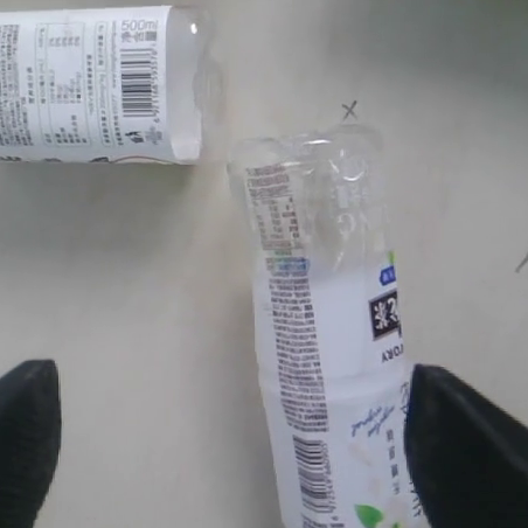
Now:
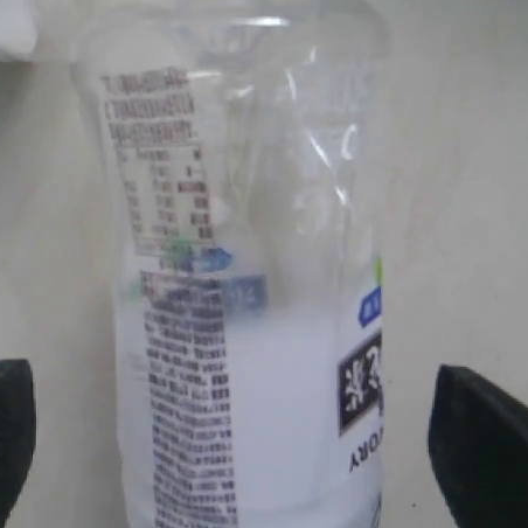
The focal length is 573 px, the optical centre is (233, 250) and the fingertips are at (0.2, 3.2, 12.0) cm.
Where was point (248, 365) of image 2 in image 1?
[322, 299]
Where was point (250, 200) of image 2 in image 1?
[315, 219]
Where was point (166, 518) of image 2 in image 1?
[286, 388]
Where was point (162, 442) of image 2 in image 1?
[281, 346]
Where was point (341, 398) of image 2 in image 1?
[373, 321]
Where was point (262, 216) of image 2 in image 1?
[322, 227]
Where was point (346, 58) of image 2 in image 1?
[357, 153]
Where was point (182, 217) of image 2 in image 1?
[285, 229]
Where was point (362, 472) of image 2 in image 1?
[391, 365]
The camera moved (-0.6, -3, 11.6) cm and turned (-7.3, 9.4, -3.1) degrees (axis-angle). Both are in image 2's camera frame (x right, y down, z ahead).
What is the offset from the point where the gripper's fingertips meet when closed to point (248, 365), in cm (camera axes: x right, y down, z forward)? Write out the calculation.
In image 1: (322, 299)
Lens distortion: small
With the camera's turn undone = (322, 299) rotated by (7.3, -9.4, 3.1) degrees = (226, 228)
Parallax in y = 228 − 365 = -137 px
Pixels from centre = 228 − 250 = -22 px
Depth = (focal length × move down − pixels from centre × move ahead) ÷ parallax = (573 × (-3) − (-22) × 11.6) ÷ (-137) = (-1719 − (-255.2)) ÷ (-137) = -1463.8 ÷ (-137) = 10.7 cm
Right of the camera = (x − centre x) × depth ÷ focal length = (248 − 233) × 10.7 ÷ 573 = 0.3 cm
Down from the camera = (y − centre y) × depth ÷ focal length = (365 − 250) × 10.7 ÷ 573 = 2.1 cm
Offset = (right, down, depth) − fingertips = (0.3, 2.1, 10.7) − (0.2, 3.2, 12.0) = (0.1, -1.1, -1.3) cm
Between the fingers? maybe
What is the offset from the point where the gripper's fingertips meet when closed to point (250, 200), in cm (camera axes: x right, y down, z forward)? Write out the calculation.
In image 1: (315, 219)
Lens distortion: small
With the camera's turn undone = (315, 219) rotated by (7.3, -9.4, 3.1) degrees = (224, 147)
Parallax in y = 147 − 200 = -53 px
Pixels from centre = 147 − 250 = -103 px
Depth = (focal length × move down − pixels from centre × move ahead) ÷ parallax = (573 × (-3) − (-103) × 11.6) ÷ (-53) = (-1719 − (-1194.8)) ÷ (-53) = -524.2 ÷ (-53) = 9.9 cm
Right of the camera = (x − centre x) × depth ÷ focal length = (250 − 233) × 9.9 ÷ 573 = 0.3 cm
Down from the camera = (y − centre y) × depth ÷ focal length = (200 − 250) × 9.9 ÷ 573 = -0.9 cm
Offset = (right, down, depth) − fingertips = (0.3, -0.9, 9.9) − (0.2, 3.2, 12.0) = (0.1, -4.1, -2.1) cm
Between the fingers? no
